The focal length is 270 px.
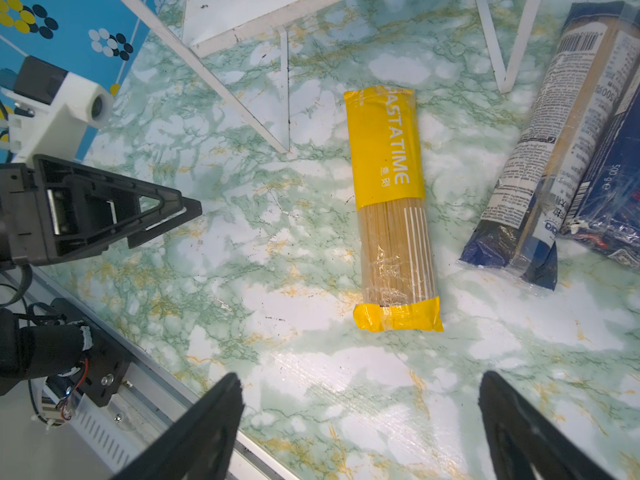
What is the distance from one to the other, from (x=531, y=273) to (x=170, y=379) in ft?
1.436

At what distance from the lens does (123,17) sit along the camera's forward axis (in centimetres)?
62.5

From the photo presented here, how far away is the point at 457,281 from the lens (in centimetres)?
25.9

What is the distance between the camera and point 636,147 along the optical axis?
18.3 cm

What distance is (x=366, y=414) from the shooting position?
273 millimetres

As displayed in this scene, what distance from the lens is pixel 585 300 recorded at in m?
0.209

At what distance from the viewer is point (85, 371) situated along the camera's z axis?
432 mm

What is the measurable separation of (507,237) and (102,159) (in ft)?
2.210

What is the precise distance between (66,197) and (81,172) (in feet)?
0.062

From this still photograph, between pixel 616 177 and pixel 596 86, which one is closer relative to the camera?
pixel 616 177

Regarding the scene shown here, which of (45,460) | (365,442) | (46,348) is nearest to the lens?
(365,442)

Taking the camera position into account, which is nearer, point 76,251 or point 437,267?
point 76,251

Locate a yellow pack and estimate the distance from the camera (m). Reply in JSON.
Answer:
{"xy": [390, 187], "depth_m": 0.276}

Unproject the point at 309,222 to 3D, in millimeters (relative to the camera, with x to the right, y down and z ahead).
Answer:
(-9, -22, 348)

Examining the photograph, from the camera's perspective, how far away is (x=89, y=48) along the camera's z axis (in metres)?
0.604

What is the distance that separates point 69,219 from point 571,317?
40.1 cm

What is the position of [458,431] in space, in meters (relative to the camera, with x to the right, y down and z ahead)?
(0.128, 0.166, 0.235)

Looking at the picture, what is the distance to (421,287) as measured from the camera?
0.242 meters
